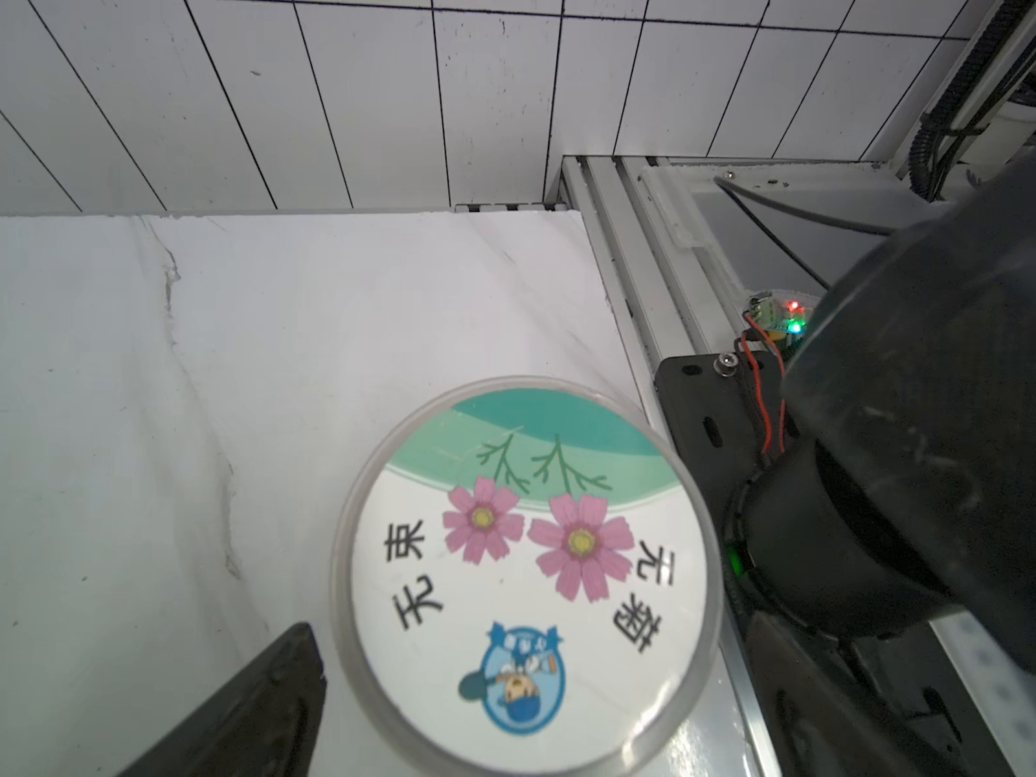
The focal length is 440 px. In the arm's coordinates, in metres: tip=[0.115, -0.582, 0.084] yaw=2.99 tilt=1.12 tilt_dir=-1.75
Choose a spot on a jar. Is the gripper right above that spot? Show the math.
Jar: at (523, 571)
Where the gripper would land: (527, 637)
Error right in the picture ≈ -0.002 m
Error up in the picture ≈ 0.009 m
Picture right, in the arm's axes = (cos(yaw), sin(yaw)) = (cos(2.99), sin(2.99)) = (-0.989, 0.151)
Picture up, in the arm's axes = (-sin(yaw), cos(yaw)) = (-0.151, -0.989)
Move = error right × picture right + error up × picture up = -0.002 × (-0.989, 0.151) + 0.009 × (-0.151, -0.989) = (0.001, -0.009) m
Goal = tip + move = (0.115, -0.582) + (0.001, -0.009) = (0.116, -0.591) m
Distance to move = √(0.001² + (-0.009)²) = 0.009 m
Lined up (within 0.02 m)? 0.009 < 0.02, so yes
